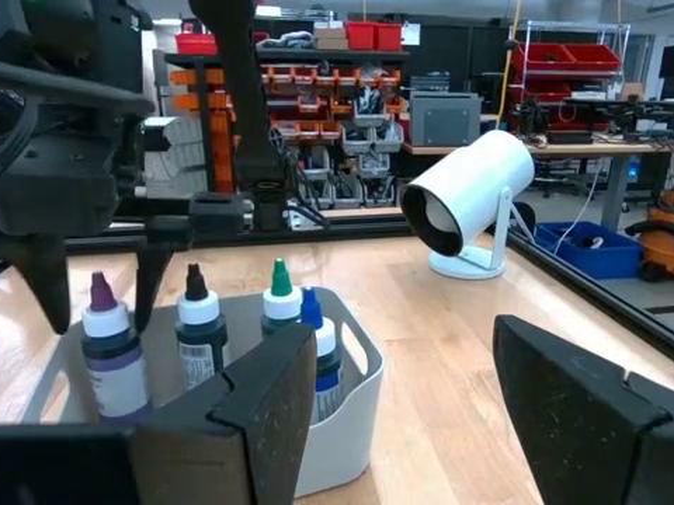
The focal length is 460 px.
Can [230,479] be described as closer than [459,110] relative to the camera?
Yes

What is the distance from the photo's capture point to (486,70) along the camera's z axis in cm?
448.0

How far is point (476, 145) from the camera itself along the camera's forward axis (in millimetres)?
576

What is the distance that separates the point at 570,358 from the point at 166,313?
31.8 centimetres

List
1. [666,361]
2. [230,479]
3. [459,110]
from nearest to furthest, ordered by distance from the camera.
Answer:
[230,479] → [666,361] → [459,110]

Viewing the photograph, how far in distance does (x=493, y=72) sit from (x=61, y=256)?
192.48 inches

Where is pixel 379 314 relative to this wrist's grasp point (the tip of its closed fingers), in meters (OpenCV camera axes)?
(0.031, 0.051, 0.396)

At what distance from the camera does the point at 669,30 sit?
4305mm

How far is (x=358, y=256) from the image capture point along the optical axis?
0.666 m

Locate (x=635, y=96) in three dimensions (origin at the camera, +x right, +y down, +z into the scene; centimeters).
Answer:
(236.4, -124.1, 342.2)

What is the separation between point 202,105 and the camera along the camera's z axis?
2435 mm

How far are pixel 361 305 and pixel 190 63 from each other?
7.656ft

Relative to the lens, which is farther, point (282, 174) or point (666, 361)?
point (282, 174)

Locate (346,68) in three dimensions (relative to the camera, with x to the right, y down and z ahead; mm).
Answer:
(48, -900, 2206)

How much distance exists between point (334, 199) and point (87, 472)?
234.4 centimetres

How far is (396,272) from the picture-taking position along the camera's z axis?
2.000ft

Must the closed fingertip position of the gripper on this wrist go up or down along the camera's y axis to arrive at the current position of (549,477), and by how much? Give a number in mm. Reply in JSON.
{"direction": "down", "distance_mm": 22}

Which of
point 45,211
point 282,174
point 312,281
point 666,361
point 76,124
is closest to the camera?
point 45,211

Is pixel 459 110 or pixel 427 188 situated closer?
pixel 427 188

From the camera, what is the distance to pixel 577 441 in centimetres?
6.9

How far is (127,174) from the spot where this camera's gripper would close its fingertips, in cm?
21.6

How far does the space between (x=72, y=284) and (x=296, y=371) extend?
23.76 inches

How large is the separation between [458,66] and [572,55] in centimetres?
114.7

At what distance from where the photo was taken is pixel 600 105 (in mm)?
3403

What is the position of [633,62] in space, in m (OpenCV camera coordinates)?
(3.048, -1.953, 4.431)

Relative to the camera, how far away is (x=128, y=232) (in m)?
0.716

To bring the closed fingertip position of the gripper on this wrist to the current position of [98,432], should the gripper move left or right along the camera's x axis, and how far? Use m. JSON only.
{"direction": "left", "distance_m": 0.035}
